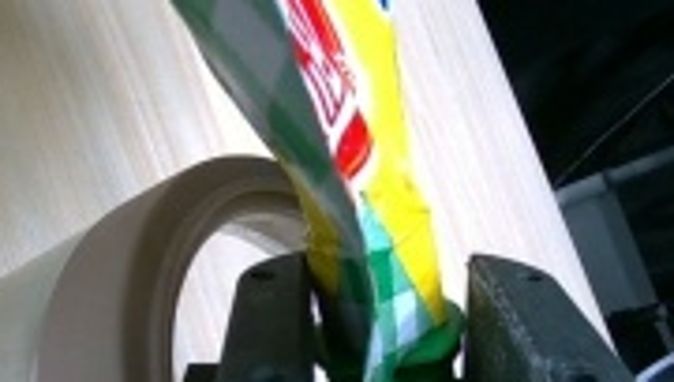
Give me the depth of the white round container seen at <87, 342>. Report lengths in cm. Roughly is fine. Don't use digits. -> ten centimetres
What's farther from the viewpoint: the point at <252, 65> or the point at <672, 69>? -> the point at <672, 69>
Distance, the point at <84, 50> to the white round container seen at <87, 342> (cm)? Roughly is fine. Don't use digits. -> seventeen centimetres
Of the two, the point at <492, 346> and the point at <84, 50>, which one is farther back? -> the point at <84, 50>
Report the depth value at the point at <664, 290>. Report lengths in cm. Roughly is fine. Don't use digits. -> one hundred ninety-four centimetres
Estimate the camera's range to the point at <54, 331>. Report lengths in cm. Roughly is fine. Don't use digits. -> ten centimetres
How far is the point at <563, 245> from where the picture was taken (cm)? Roughly is fine. Don't use digits. -> fifty-four centimetres
Tell me how far it is between the point at <492, 346> and the point at <664, 290>. Report lengths in cm. Roughly is fine. Don't use digits. -> two hundred two centimetres
